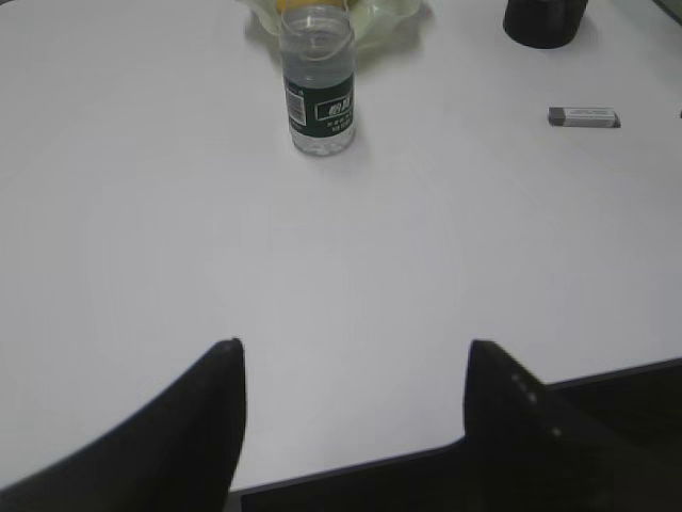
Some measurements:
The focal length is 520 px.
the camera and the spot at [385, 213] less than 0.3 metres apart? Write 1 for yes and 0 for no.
0
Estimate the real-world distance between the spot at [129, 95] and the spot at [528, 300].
About 42.0 centimetres
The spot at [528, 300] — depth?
About 38.7 centimetres
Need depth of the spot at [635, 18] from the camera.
About 58.7 centimetres
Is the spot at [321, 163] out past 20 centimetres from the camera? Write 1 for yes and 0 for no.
1
